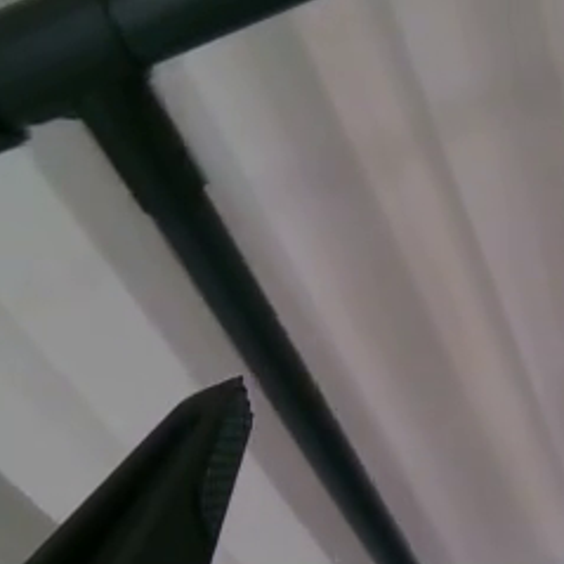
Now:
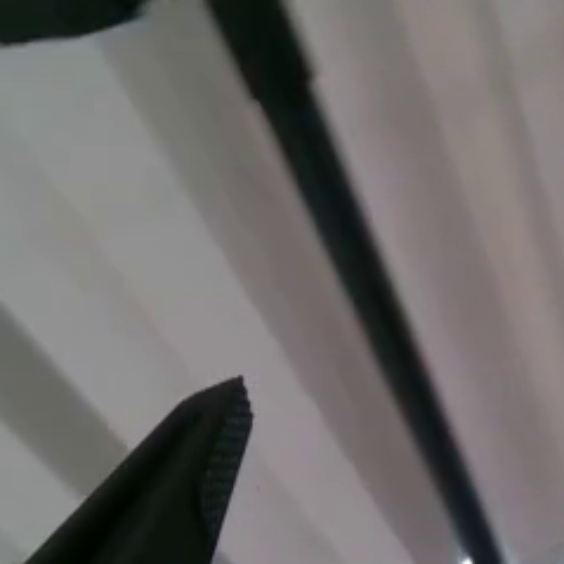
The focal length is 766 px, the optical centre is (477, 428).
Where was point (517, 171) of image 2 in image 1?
[449, 231]
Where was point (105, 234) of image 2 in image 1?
[35, 328]
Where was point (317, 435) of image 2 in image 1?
[272, 508]
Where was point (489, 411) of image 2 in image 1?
[445, 468]
